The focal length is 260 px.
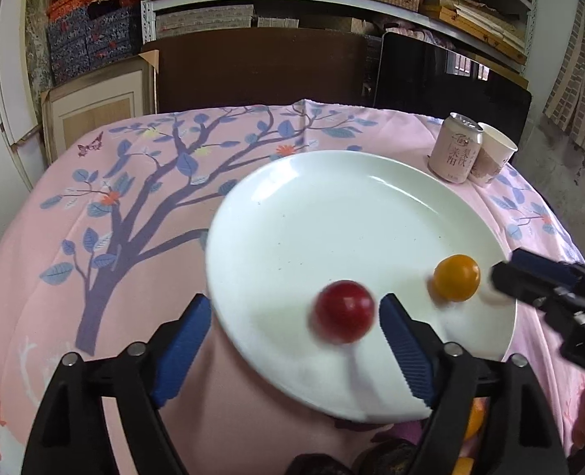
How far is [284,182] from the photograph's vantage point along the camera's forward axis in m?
0.241

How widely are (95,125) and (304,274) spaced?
112.6 centimetres

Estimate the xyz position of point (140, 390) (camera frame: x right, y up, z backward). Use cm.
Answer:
(-4.1, -4.2, -5.1)

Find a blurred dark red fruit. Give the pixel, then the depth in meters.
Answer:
(344,310), 0.141 meters

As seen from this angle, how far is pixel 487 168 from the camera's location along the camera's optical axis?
28.9 cm

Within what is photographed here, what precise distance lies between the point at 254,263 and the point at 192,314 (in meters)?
0.099

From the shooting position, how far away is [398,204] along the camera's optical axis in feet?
0.827

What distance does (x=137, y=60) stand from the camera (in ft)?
2.214

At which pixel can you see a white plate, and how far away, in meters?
(339, 216), 0.237 meters

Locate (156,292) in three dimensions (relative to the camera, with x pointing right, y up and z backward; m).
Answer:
(-0.104, -0.043, -0.174)

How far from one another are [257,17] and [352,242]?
3.348 ft

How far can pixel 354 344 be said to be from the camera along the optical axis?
156 mm

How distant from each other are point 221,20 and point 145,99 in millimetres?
428

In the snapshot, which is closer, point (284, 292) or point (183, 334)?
point (183, 334)

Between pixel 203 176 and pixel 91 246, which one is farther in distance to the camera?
pixel 203 176

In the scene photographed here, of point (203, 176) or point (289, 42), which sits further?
point (289, 42)

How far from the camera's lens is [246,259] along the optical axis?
0.188m

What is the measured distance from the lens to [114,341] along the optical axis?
14.4cm

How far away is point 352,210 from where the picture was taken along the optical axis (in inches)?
9.56
